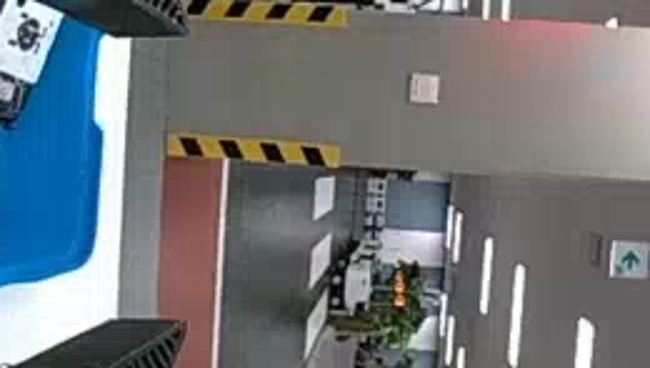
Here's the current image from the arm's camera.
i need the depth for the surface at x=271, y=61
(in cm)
Roughly 246 cm from the viewpoint.
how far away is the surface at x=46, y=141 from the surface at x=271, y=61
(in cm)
It comes to 206 cm.
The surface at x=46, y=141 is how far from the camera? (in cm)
I'd estimate 47 cm.
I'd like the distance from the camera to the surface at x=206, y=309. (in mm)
The depth is 3396 mm.
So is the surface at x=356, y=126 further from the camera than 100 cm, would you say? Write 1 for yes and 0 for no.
1
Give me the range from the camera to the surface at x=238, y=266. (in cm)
The surface at x=238, y=266 sits about 394 cm away.
